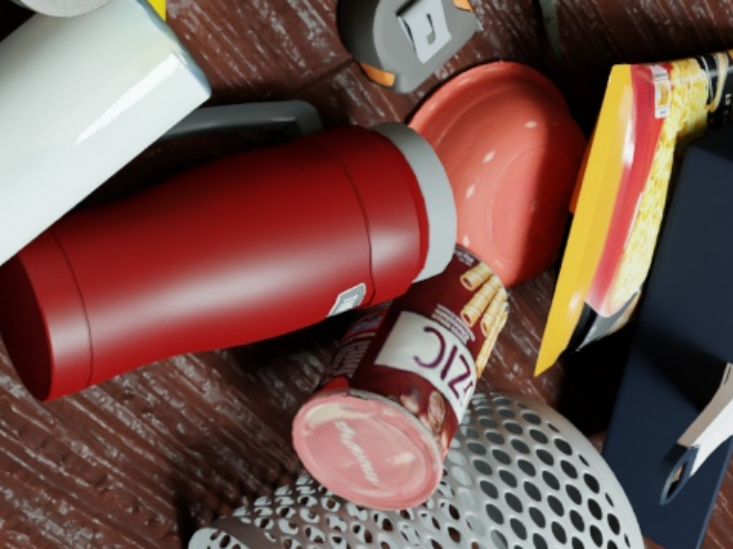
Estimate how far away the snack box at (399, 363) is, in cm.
67.7
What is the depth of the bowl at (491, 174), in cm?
72.8
